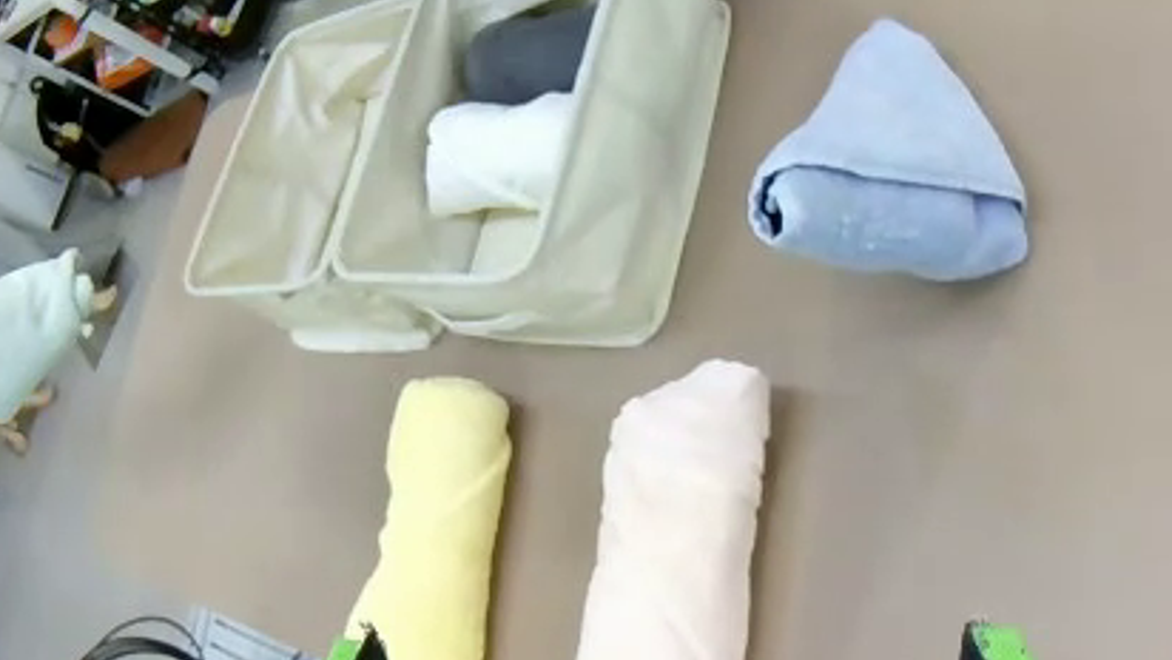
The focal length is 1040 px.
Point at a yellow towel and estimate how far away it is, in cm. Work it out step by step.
Position in the image: (422, 598)
Edge pixels: (383, 534), (493, 548)
Size in pixels = sqrt((493 - 383)^2 + (548 - 534)^2) = 111 px
Physical size ≈ 7.9 cm
Distance = focal length * physical size / size in pixels = 1040 * 7.9 / 111 = 74.0 cm
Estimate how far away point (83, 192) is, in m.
3.803
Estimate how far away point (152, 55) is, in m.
2.929
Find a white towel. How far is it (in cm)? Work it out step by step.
Position in the image: (664, 641)
Edge pixels: (598, 550), (750, 573)
Size in pixels = sqrt((750 - 598)^2 + (573 - 550)^2) = 154 px
Physical size ≈ 9.0 cm
Distance = focal length * physical size / size in pixels = 1040 * 9.0 / 154 = 60.8 cm
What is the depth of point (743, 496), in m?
0.596
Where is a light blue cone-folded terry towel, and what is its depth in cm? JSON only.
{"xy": [897, 177], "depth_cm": 50.9}
